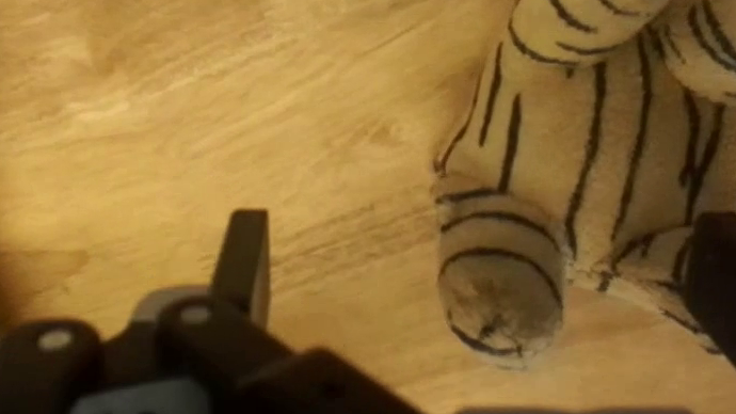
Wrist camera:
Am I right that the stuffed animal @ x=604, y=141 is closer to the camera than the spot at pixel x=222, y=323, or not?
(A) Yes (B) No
B
